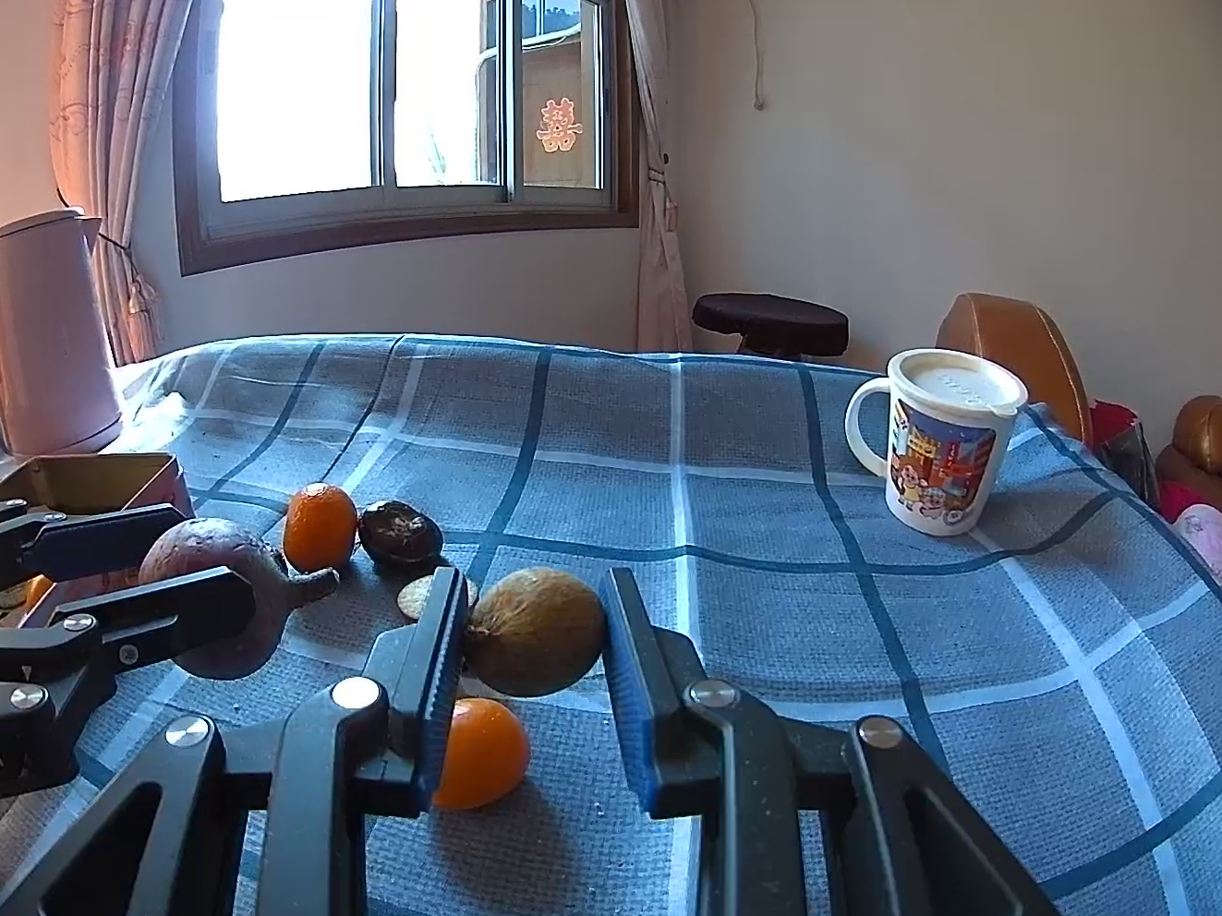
Q1. If a bug swapped left and right in a detector, which object would it wrongly call the left one, the pink kettle or the orange @ (323, 516)?
A1. the orange

Q2. Camera's view: is leftward or rightward the way to push the pink kettle so it ends up touching the small brown round fruit @ (538, 624)?
A2. rightward

Q3. Suppose a tracker confused the two and placed the small brown round fruit @ (538, 624) at the orange @ (323, 516)'s location. In the image, is its error toward the right or left?
A3. left

Q4. To make 'the pink kettle is ___ the camera than the small brown round fruit @ (538, 624)' false, which would you put in the blank, closer to or farther from?
A4. closer to

Q5. Scanning the photo bottom row first and moving up, which gets encountered later, the pink kettle or the small brown round fruit @ (538, 624)?
A5. the pink kettle

